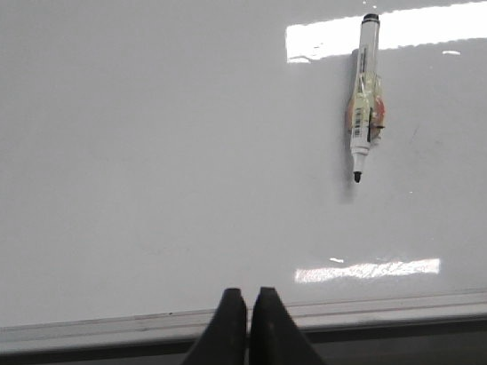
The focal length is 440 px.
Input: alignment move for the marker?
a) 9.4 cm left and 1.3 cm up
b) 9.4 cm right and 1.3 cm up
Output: b) 9.4 cm right and 1.3 cm up
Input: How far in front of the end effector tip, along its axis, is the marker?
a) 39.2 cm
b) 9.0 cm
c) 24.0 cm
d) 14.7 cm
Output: c) 24.0 cm
